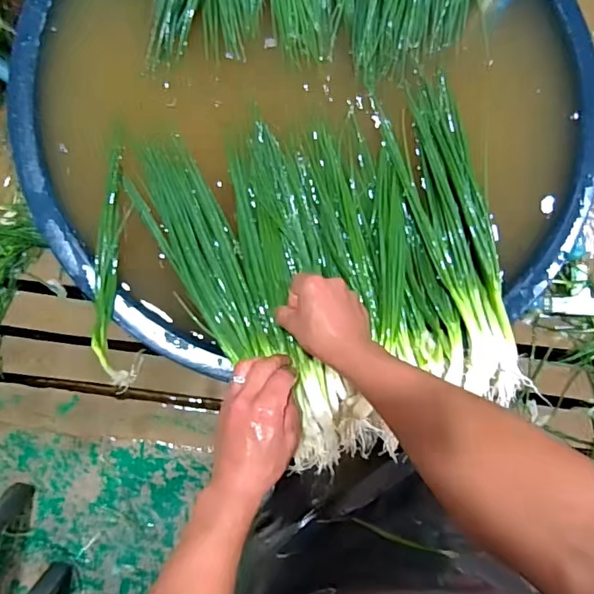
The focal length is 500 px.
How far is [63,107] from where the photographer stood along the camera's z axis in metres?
0.622

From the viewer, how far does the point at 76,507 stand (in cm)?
125.5

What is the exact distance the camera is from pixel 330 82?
65.5 centimetres

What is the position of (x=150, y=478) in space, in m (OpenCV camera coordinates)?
(-0.373, 0.455, 1.276)

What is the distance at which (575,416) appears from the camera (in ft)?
4.389

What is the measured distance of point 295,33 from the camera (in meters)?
0.650

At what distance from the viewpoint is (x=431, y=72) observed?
66.5cm

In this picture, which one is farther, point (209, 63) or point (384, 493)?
point (384, 493)

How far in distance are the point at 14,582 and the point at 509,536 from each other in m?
1.331

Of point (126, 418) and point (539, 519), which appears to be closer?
point (539, 519)

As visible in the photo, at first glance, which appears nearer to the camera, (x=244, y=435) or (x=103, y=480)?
(x=244, y=435)

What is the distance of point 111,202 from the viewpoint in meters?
0.597

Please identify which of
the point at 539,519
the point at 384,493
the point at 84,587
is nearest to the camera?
the point at 539,519

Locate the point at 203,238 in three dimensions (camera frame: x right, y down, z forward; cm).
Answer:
(-11.7, -7.4, 61.0)

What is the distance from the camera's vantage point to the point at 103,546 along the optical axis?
1268mm

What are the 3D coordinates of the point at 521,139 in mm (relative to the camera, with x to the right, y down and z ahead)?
(300, -213, 666)

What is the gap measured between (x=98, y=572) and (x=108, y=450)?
299mm

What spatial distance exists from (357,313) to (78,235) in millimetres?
368

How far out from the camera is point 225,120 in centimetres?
64.5

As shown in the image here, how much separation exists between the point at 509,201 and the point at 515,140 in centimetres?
8.6

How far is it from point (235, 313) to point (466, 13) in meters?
0.518

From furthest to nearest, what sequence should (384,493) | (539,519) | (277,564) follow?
(384,493), (277,564), (539,519)

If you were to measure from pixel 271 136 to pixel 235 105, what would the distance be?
6.4cm
